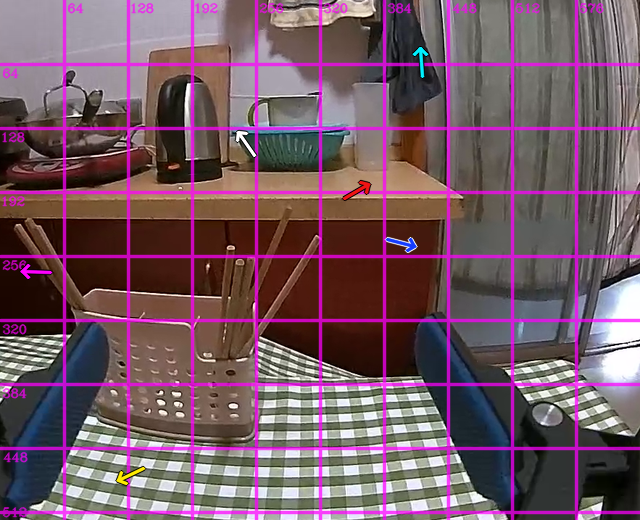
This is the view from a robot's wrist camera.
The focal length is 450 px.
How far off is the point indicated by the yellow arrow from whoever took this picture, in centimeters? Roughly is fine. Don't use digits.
Thirty-six centimetres

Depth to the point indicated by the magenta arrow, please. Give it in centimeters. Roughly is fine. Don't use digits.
Seventy-nine centimetres

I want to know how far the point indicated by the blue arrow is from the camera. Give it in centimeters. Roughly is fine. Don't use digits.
Seventy-seven centimetres

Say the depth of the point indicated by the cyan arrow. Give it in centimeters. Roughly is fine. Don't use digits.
One hundred eight centimetres

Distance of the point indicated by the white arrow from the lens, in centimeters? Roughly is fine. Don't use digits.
One hundred centimetres

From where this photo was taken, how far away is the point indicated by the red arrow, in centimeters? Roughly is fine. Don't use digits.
Eighty-seven centimetres

